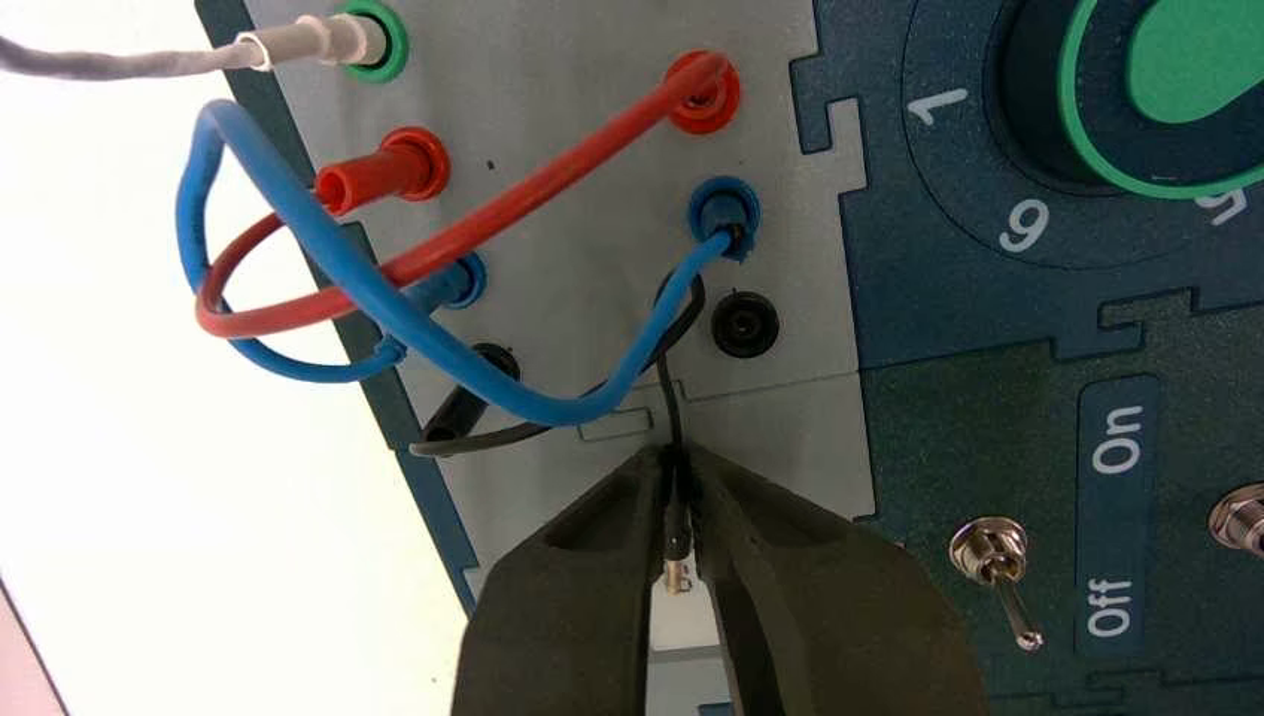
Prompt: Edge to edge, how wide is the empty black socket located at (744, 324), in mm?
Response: 13 mm

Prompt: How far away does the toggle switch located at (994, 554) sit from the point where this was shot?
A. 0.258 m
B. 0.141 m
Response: B

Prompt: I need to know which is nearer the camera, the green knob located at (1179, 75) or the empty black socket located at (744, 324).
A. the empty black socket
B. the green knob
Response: B

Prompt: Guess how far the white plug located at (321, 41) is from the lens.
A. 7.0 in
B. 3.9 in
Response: B

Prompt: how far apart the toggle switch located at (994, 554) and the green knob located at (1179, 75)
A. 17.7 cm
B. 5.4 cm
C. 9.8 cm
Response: C

